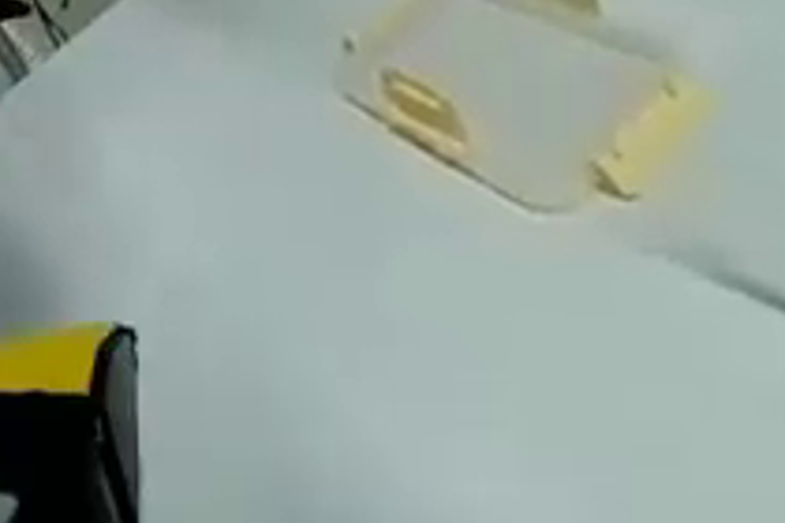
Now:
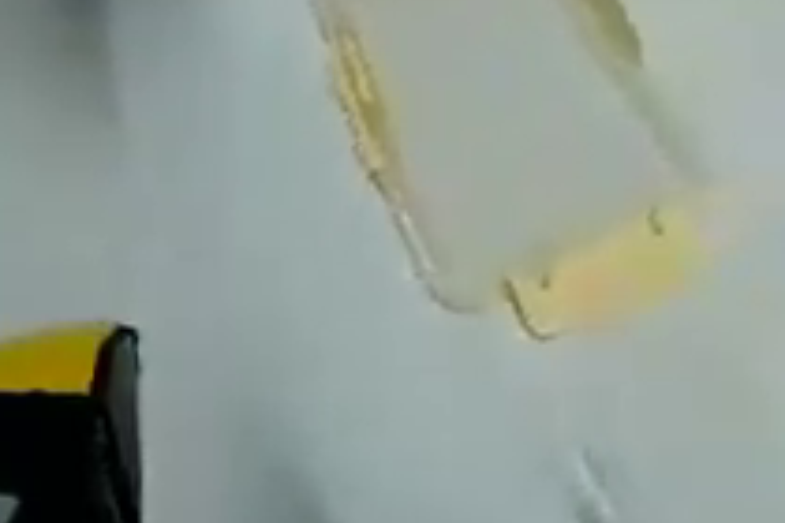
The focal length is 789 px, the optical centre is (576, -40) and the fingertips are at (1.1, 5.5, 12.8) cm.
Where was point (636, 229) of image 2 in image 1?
[659, 98]
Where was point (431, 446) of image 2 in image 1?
[594, 297]
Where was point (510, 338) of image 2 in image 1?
[607, 210]
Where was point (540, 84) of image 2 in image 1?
[538, 56]
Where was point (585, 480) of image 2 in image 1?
[709, 263]
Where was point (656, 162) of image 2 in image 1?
[644, 64]
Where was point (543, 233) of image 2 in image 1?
[597, 131]
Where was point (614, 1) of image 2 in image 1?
out of view
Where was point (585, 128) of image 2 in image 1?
[585, 66]
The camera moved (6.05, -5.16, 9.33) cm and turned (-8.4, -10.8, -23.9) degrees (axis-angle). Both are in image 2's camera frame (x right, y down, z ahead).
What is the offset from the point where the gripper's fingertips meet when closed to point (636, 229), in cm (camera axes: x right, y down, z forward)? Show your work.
Same point in image 1: (659, 98)
Lens distortion: small
Corrected for the turn = (659, 98) rotated by (8.4, 10.8, 23.9) degrees = (766, 39)
Disparity in y = 39 - 229 = -190 px
Pixels from centre = 39 - (-40) = 79 px
Depth = (focal length * move down - pixels from centre * move ahead) / disparity = (789 * (-5.16) - 79 * 9.33) / (-190) = (-4071.24 - 737.07) / (-190) = -4808.31 / (-190) = 25.3 cm
Right of the camera ~ 2.0 cm
Down from the camera ~ 9.0 cm
Offset = (right, down, depth) - fingertips = (2.0, 9.0, 25.3) - (1.1, 5.5, 12.8) = (0.9, 3.5, 12.5) cm
Is that point where the fingertips would close? no
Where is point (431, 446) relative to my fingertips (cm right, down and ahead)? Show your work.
Same point in image 1: (594, 297)
Lens distortion: too large to triangulate
Depth ~ 19.6 cm
Right of the camera ~ -4.2 cm
Down from the camera ~ 14.2 cm
Offset = (right, down, depth) - fingertips = (-4.2, 14.2, 19.6) - (1.1, 5.5, 12.8) = (-5.3, 8.7, 6.8) cm
Is that point where the fingertips would close? no
